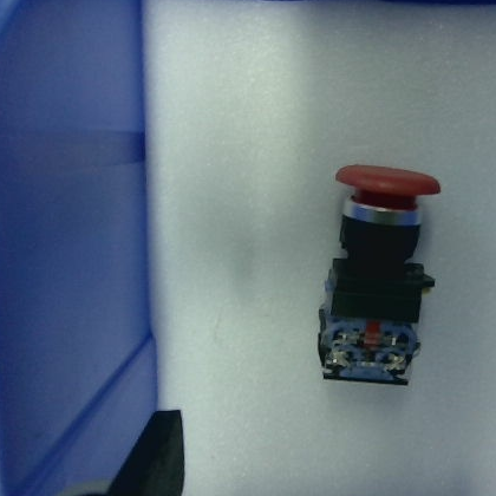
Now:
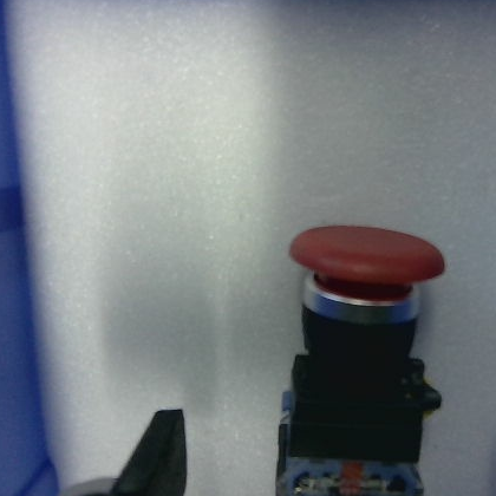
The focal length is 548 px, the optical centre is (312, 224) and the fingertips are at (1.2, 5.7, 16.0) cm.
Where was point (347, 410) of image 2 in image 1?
[371, 284]
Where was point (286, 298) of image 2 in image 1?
[327, 218]
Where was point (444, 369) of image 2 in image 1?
[437, 273]
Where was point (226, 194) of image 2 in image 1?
[288, 142]
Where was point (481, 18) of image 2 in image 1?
[471, 22]
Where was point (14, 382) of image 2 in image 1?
[132, 272]
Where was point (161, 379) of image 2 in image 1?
[235, 275]
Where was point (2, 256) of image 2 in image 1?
[130, 181]
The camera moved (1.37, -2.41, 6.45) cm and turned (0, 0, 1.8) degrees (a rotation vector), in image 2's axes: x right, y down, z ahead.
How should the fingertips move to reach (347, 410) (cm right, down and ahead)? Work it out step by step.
Match in image 1: (371, 284)
Lens distortion: small
Corrected for the turn = (371, 284) rotated by (0, 0, -1.8) degrees = (373, 282)
Shift in y = 282 - 410 = -128 px
Pixels from centre = 282 - 224 = 58 px
Depth = (focal length * move down - pixels from centre * move ahead) / shift = (548 * (-2.41) - 58 * 6.45) / (-128) = (-1320.68 - 374.1) / (-128) = -1694.78 / (-128) = 13.2 cm
Right of the camera = (x - centre x) * depth / focal length = (347 - 312) * 13.2 / 548 = 0.8 cm
Down from the camera = (y - centre y) * depth / focal length = (410 - 224) * 13.2 / 548 = 4.5 cm
Offset = (right, down, depth) - fingertips = (0.8, 4.5, 13.2) - (1.2, 5.7, 16.0) = (-0.4, -1.2, -2.8) cm
Between the fingers? maybe
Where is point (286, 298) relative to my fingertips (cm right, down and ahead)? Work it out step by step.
Match in image 1: (327, 218)
Lens distortion: small
Corrected for the turn = (327, 218) rotated by (0, 0, -1.8) degrees = (327, 218)
Shift in y = 218 - 298 = -80 px
Pixels from centre = 218 - 224 = -6 px
Depth = (focal length * move down - pixels from centre * move ahead) / shift = (548 * (-2.41) - (-6) * 6.45) / (-80) = (-1320.68 - (-38.7)) / (-80) = -1281.98 / (-80) = 16.0 cm
Right of the camera = (x - centre x) * depth / focal length = (286 - 312) * 16.0 / 548 = -0.8 cm
Down from the camera = (y - centre y) * depth / focal length = (298 - 224) * 16.0 / 548 = 2.2 cm
Offset = (right, down, depth) - fingertips = (-0.8, 2.2, 16.0) - (1.2, 5.7, 16.0) = (-2.0, -3.5, 0.0) cm
Between the fingers? no
